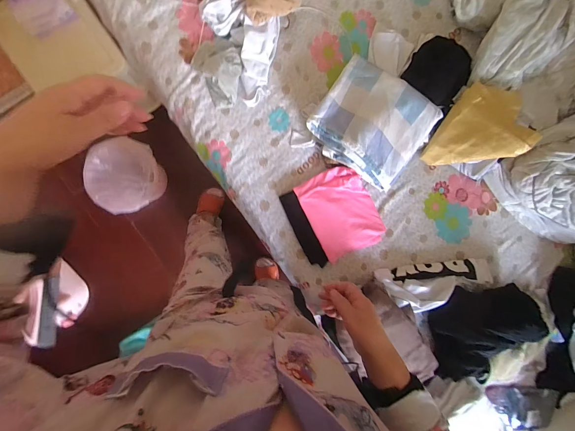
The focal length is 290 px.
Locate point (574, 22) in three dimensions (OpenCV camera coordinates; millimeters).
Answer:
(810, -544, 820)

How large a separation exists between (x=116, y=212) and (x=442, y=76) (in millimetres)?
1184

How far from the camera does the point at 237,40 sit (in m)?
0.821

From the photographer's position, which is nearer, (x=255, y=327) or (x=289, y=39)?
(x=255, y=327)

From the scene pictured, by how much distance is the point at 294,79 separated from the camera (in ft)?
2.847

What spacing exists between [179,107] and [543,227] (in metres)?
1.192

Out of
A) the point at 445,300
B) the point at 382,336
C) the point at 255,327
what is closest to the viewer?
the point at 255,327

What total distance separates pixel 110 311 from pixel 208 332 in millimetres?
1224

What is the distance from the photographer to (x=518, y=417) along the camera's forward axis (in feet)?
3.301

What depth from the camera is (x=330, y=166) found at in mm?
864

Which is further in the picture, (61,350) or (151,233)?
(151,233)

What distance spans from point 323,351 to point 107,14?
3.329 ft

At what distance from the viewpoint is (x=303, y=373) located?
11.96 inches

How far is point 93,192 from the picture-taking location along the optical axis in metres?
1.062

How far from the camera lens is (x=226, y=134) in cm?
83.6

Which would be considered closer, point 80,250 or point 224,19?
point 224,19

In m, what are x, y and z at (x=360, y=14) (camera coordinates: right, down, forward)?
(0.221, -0.614, 0.885)

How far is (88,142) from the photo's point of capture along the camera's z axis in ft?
0.899

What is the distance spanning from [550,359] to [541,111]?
32.18 inches

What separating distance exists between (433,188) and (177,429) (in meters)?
0.919

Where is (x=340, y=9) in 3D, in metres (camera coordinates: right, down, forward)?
(0.163, -0.629, 0.885)

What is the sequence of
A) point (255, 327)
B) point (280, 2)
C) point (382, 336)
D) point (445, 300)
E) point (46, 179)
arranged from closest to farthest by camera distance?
point (255, 327), point (382, 336), point (280, 2), point (445, 300), point (46, 179)

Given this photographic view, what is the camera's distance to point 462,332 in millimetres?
867
